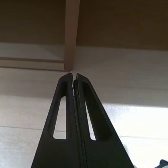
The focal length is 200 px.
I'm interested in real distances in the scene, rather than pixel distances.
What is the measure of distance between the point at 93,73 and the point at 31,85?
0.846 ft

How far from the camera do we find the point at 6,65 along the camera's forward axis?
795mm

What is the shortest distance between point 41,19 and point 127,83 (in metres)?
0.446

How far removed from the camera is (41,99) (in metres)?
0.758

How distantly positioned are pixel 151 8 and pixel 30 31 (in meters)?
0.605

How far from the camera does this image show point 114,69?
849 millimetres

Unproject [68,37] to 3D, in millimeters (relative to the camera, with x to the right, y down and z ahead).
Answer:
(-53, -151, 647)

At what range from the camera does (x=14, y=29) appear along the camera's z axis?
81.3 cm

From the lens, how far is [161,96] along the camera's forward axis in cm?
81.2

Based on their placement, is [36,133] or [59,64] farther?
[59,64]

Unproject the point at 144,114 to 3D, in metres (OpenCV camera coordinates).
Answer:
(0.220, 0.112, 0.771)

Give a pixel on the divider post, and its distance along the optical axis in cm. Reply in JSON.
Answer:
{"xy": [72, 22], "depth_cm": 59.5}

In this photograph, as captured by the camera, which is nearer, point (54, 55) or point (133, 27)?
point (54, 55)

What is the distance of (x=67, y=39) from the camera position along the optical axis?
65.5 centimetres

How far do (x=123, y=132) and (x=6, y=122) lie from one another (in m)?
0.425

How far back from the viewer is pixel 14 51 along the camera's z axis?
763 millimetres

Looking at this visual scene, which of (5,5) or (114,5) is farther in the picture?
(114,5)

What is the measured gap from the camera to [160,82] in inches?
33.10
